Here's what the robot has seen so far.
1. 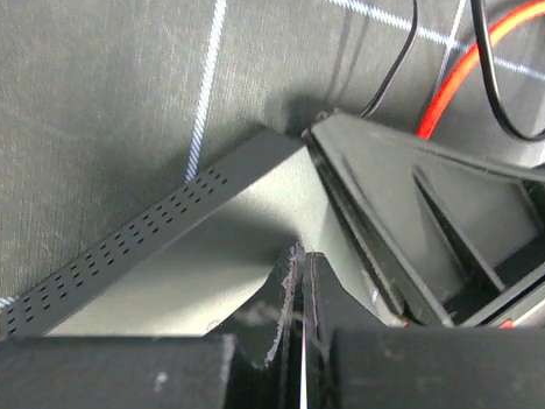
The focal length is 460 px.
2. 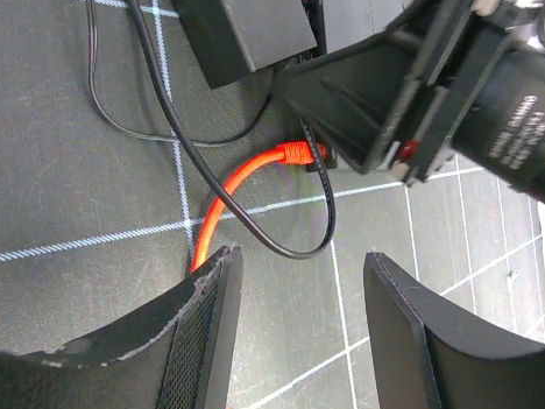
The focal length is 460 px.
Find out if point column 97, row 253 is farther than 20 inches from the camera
No
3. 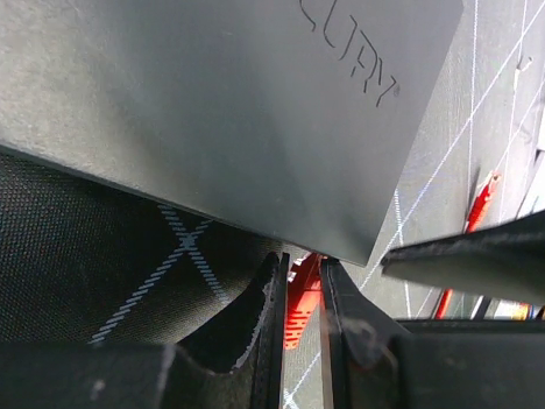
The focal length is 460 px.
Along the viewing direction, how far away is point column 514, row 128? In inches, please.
~15.7 inches
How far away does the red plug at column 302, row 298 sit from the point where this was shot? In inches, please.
~5.9 inches
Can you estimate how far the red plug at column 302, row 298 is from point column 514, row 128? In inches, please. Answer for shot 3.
~13.4 inches
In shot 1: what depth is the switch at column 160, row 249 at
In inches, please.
~5.1 inches
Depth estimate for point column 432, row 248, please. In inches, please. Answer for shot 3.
~5.8 inches
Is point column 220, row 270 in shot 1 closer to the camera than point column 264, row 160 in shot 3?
No
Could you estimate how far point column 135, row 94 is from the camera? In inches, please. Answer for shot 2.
~8.8 inches
